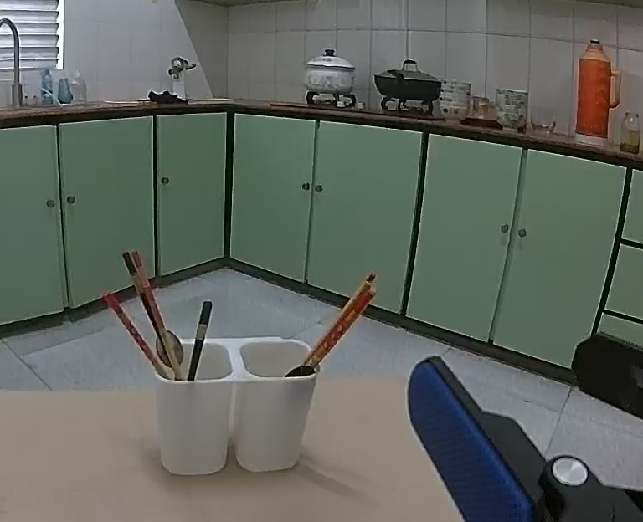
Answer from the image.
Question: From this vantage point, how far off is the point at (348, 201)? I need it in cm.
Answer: 200.4 cm

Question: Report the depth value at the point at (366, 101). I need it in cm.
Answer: 244.8 cm

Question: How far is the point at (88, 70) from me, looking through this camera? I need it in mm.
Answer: 2122 mm

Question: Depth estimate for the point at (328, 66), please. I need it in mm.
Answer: 2133 mm

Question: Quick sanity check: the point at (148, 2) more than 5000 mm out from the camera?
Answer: No

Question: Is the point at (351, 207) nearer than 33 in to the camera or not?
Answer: No

